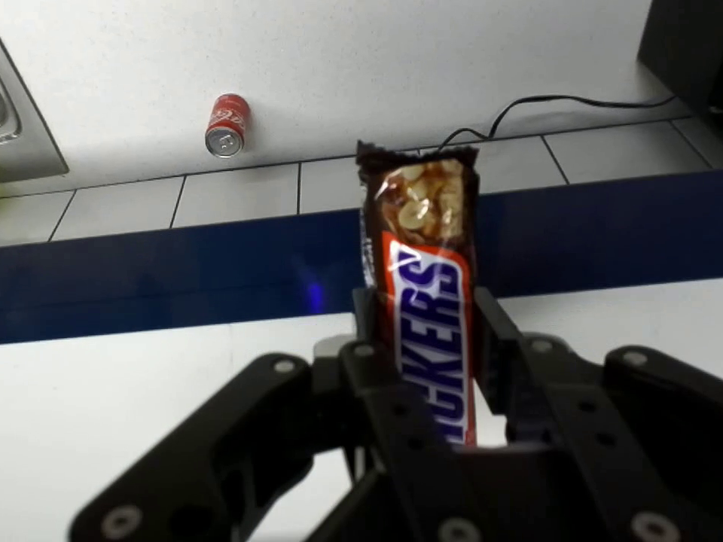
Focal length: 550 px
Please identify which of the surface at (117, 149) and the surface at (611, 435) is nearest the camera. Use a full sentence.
Of the surface at (117, 149) and the surface at (611, 435), nearest the camera position is the surface at (611, 435).
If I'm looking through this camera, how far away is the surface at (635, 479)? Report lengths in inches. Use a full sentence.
The distance from the camera to the surface at (635, 479) is 3.2 in.
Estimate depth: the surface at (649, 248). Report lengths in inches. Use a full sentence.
The photo places the surface at (649, 248) at a depth of 9.9 in.
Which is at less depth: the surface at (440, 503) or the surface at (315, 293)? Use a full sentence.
Looking at the surface at (440, 503) and the surface at (315, 293), the camera sits closer to the surface at (440, 503).
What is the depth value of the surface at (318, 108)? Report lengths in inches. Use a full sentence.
In this image, the depth of the surface at (318, 108) is roughly 34.6 in.
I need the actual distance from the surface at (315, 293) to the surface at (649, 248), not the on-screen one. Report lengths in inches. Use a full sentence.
Going straight from the surface at (315, 293) to the surface at (649, 248) covers 5.8 in.
